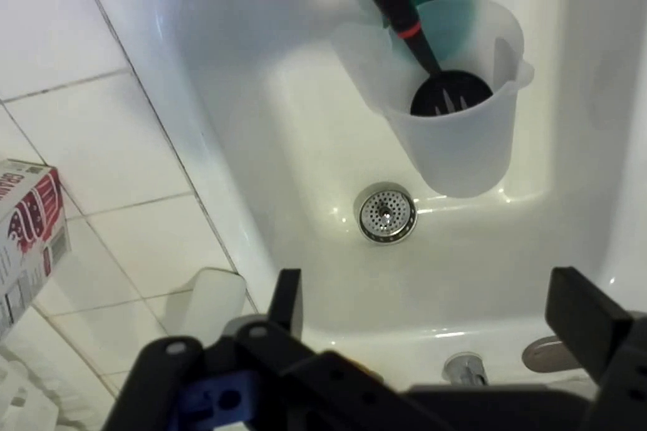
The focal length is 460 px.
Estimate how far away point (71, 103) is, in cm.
36.0
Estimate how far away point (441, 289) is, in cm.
56.1
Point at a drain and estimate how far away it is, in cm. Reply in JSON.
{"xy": [387, 210], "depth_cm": 63.6}
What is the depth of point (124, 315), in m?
0.506
